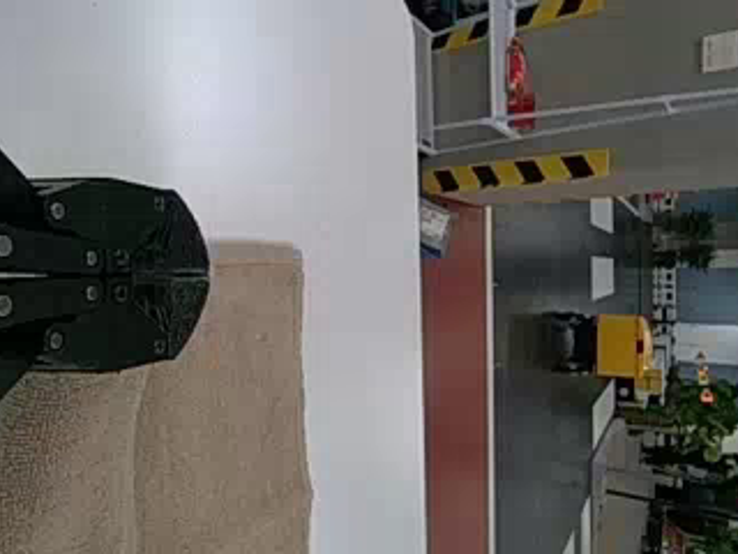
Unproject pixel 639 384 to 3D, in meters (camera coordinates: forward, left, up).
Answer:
(7.784, -4.274, -1.695)

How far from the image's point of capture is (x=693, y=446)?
7386 millimetres

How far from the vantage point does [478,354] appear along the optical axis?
2985 mm

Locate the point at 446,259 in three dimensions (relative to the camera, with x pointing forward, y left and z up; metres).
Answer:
(2.601, -0.402, 0.090)

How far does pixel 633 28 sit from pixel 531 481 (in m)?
3.26

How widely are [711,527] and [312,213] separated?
13.69m

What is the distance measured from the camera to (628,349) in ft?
13.94

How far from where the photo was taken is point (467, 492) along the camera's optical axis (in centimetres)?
280.2

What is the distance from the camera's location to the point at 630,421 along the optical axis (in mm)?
7632

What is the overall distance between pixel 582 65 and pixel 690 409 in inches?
299.42

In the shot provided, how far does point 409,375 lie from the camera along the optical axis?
55.0 cm

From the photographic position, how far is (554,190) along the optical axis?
233.6 centimetres

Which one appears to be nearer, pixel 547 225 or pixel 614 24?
pixel 614 24

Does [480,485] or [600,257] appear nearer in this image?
[480,485]

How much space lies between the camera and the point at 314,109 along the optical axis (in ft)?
1.39

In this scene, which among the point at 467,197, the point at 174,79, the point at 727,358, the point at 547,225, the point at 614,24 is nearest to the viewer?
the point at 174,79

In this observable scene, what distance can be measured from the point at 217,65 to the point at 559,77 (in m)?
1.94

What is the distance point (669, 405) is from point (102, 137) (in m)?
9.39

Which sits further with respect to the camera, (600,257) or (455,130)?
(600,257)

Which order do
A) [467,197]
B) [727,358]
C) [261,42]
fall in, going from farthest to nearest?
1. [727,358]
2. [467,197]
3. [261,42]

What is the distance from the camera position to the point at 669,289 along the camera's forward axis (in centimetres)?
1237.3

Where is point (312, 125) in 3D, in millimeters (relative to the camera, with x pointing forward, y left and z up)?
(421, 48, 127)

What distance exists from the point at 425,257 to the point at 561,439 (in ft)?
10.62
